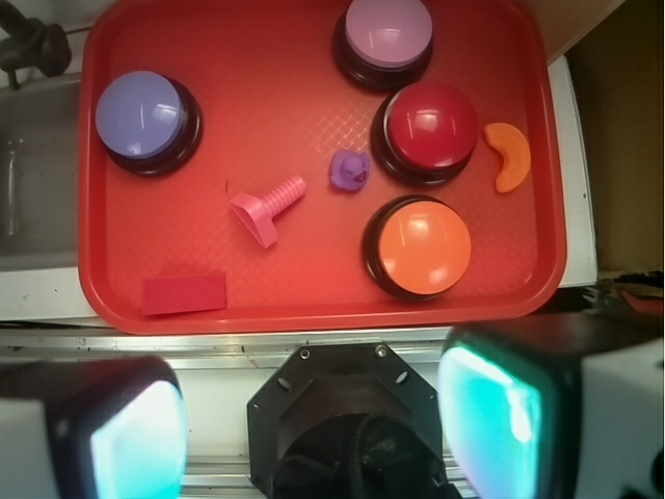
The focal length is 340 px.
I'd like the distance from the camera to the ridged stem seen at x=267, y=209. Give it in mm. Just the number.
276
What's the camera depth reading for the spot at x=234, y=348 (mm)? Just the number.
295
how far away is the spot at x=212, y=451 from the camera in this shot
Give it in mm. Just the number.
294
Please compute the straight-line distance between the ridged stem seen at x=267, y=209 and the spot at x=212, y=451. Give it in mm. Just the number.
218
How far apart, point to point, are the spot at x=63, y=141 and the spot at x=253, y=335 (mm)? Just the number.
255
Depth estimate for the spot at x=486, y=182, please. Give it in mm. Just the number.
313
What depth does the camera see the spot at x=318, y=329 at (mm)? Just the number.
294
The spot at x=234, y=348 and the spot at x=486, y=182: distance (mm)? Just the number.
274
